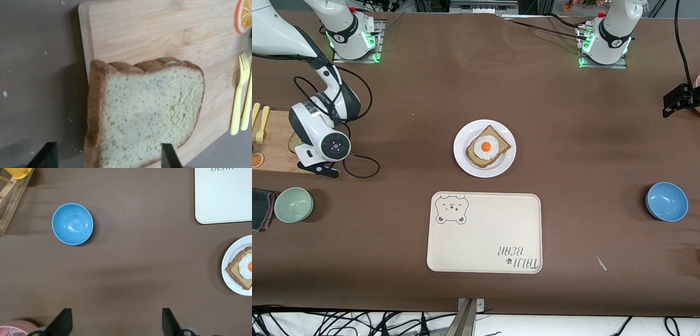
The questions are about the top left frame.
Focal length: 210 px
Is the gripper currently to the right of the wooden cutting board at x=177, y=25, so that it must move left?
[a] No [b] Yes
a
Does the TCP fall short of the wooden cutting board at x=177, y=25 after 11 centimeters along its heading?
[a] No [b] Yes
a
